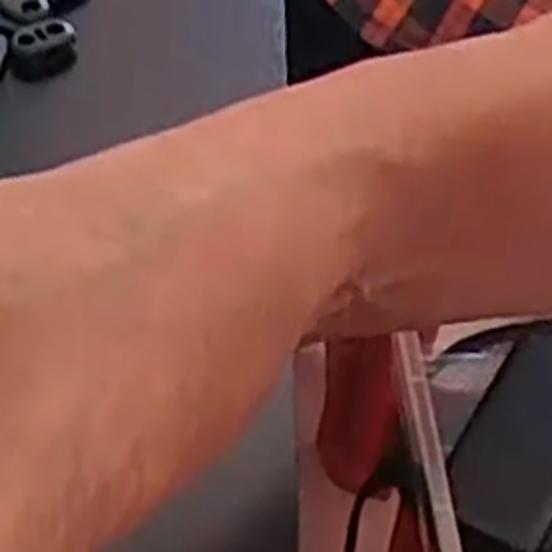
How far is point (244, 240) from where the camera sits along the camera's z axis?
7.52 inches

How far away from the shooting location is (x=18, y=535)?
0.163 metres

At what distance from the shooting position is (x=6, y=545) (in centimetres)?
16.2

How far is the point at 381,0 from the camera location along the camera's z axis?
79.7 centimetres

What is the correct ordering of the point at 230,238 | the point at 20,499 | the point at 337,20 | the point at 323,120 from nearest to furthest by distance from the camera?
the point at 20,499 < the point at 230,238 < the point at 323,120 < the point at 337,20

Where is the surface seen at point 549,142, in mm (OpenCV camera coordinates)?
(56, -27, 260)

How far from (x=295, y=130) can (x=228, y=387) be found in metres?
0.050

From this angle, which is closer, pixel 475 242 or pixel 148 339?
pixel 148 339

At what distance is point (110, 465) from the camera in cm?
16.8

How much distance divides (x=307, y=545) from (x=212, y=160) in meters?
0.853

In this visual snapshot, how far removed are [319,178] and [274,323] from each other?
27 millimetres

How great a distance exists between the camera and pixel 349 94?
227 millimetres

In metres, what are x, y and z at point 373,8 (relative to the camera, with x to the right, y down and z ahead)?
(0.061, -0.168, 0.801)

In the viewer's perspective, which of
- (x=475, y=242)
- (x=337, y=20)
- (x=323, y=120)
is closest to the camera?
(x=323, y=120)

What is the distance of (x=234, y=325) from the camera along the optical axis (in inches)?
7.31

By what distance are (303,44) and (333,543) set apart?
1.390ft

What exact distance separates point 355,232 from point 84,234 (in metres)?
0.051

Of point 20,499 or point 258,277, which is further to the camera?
point 258,277

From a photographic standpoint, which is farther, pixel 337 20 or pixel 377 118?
pixel 337 20

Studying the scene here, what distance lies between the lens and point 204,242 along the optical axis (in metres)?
0.186

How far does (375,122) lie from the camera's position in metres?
0.221

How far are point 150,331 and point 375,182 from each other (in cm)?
5.5

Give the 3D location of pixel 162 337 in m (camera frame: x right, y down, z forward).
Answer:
(-0.016, 0.009, 0.177)
